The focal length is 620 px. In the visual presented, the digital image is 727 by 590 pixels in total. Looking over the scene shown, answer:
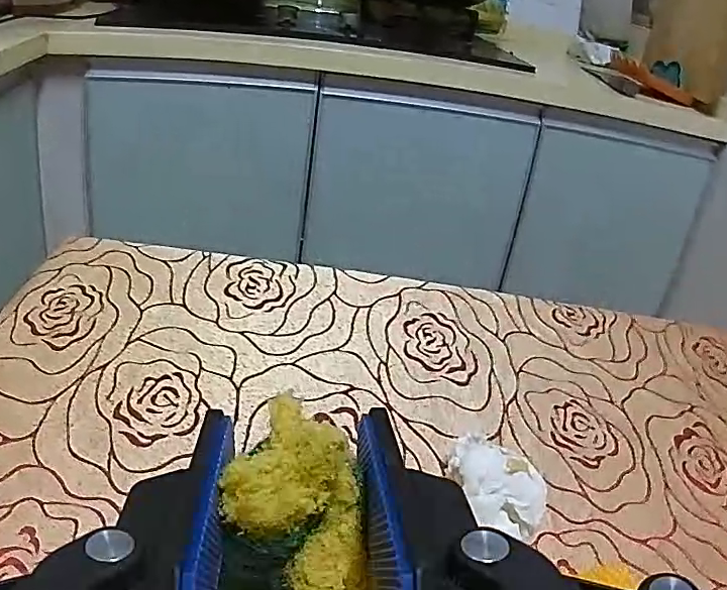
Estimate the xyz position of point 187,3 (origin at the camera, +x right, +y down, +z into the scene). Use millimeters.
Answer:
(-319, -549, 1043)

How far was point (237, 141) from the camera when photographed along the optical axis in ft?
3.035

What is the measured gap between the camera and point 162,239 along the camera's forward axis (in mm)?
993

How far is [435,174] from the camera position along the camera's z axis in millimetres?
984

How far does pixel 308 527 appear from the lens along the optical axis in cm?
9.8

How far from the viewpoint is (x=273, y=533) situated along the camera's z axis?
0.304ft

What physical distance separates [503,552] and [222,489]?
0.147 ft

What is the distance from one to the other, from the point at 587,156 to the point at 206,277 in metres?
0.759

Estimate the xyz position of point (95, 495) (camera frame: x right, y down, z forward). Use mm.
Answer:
(-130, 101, 276)

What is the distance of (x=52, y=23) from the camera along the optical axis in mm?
865

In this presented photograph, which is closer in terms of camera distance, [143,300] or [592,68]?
[143,300]

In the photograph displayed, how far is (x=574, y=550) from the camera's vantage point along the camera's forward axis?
0.967 ft

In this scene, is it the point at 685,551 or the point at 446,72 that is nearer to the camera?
the point at 685,551

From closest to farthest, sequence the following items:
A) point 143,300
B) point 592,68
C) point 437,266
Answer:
1. point 143,300
2. point 437,266
3. point 592,68

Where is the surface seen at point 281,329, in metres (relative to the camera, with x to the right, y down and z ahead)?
(-0.057, 0.024, 0.427)

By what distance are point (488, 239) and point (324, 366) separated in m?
0.712

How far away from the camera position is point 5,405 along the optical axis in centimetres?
31.1

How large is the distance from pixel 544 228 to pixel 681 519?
783mm

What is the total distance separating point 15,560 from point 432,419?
245 mm

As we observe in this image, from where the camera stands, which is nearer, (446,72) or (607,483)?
(607,483)

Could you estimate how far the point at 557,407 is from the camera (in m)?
0.396

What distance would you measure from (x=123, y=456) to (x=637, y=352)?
38.8 cm

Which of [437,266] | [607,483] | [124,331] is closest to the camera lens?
[607,483]
